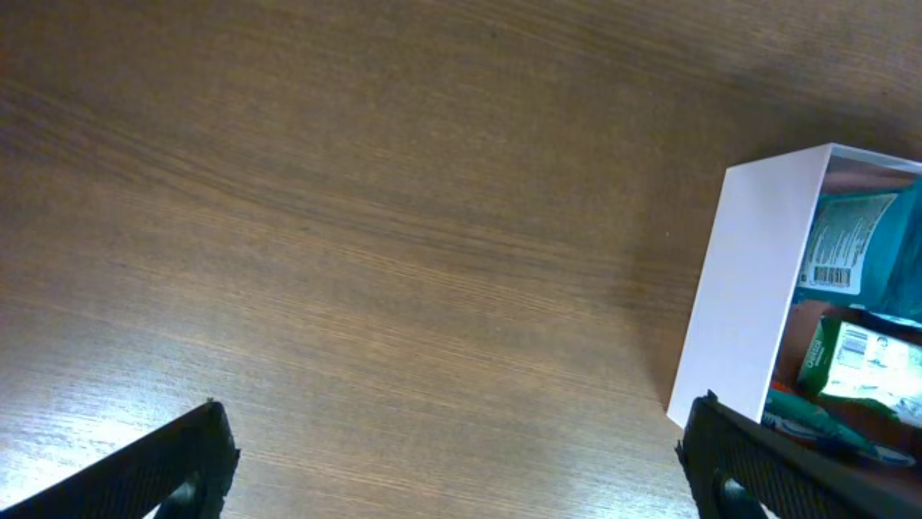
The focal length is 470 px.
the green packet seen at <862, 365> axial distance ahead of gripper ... 19 centimetres
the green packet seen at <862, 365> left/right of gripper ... right
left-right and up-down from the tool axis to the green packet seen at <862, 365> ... 28 centimetres to the right, 13 centimetres down
